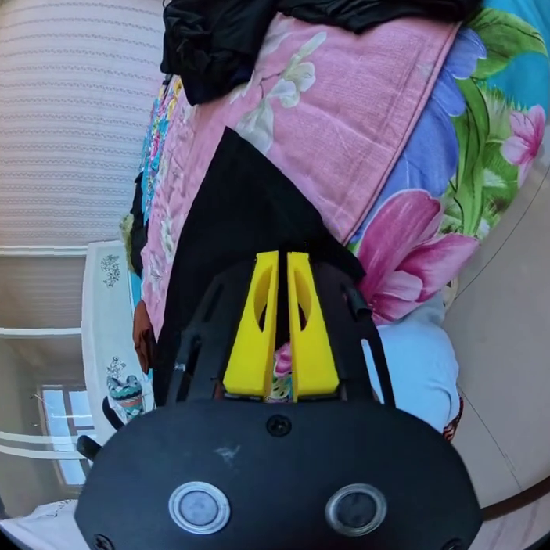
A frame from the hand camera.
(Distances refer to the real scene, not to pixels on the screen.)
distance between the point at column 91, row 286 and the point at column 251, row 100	79.8 inches
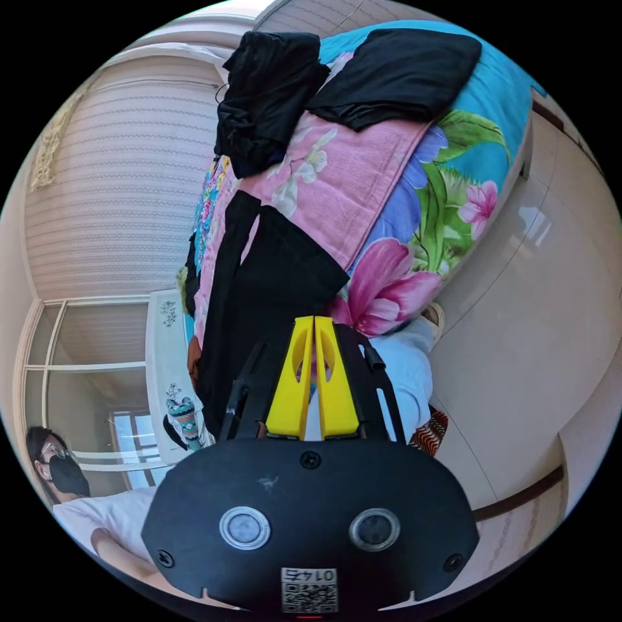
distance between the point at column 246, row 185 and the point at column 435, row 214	17.1 inches
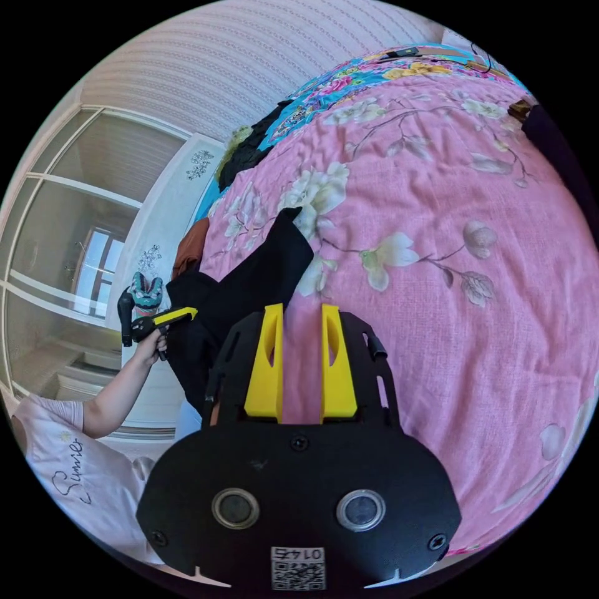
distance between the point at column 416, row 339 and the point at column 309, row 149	14.9 inches
